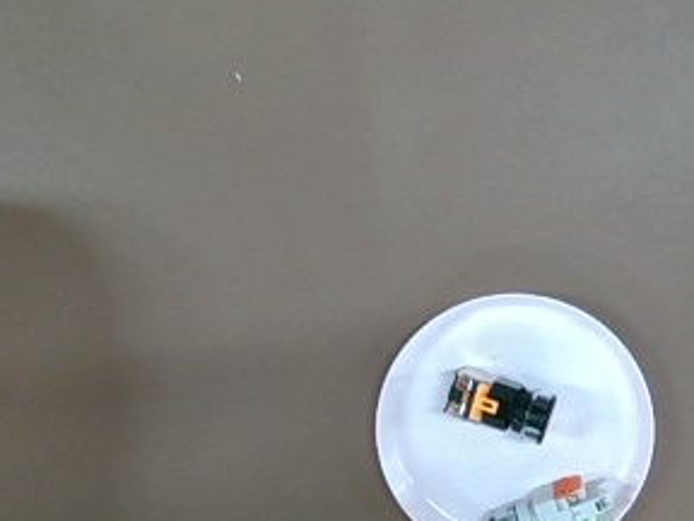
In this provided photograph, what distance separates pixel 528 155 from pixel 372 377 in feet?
0.59

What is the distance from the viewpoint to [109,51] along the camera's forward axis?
0.66 metres

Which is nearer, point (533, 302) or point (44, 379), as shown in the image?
point (533, 302)

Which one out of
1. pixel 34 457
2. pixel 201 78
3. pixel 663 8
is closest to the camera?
pixel 663 8

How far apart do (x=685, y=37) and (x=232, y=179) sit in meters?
0.31

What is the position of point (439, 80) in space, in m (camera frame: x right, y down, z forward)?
(0.061, -0.114, 0.615)

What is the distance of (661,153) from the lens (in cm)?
58.7

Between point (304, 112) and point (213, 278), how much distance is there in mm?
126

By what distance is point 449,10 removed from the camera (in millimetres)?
612

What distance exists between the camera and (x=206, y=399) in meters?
0.66

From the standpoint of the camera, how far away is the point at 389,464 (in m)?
0.62

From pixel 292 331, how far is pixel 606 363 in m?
0.21

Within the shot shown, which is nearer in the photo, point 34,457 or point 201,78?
point 201,78

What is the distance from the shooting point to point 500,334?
610mm

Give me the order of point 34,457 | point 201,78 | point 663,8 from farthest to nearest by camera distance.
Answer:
point 34,457
point 201,78
point 663,8

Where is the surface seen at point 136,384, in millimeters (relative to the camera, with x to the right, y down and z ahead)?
(-142, 87, 672)

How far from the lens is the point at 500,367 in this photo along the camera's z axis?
61.2 cm

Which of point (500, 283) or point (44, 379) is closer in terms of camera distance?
point (500, 283)

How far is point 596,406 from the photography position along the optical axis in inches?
23.61

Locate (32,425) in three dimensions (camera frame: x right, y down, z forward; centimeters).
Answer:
(-21.6, 11.7, 68.9)

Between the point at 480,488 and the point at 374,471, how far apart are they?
7.4cm

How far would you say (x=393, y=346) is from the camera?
63.2 cm

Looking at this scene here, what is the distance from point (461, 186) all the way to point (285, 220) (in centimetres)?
11.9
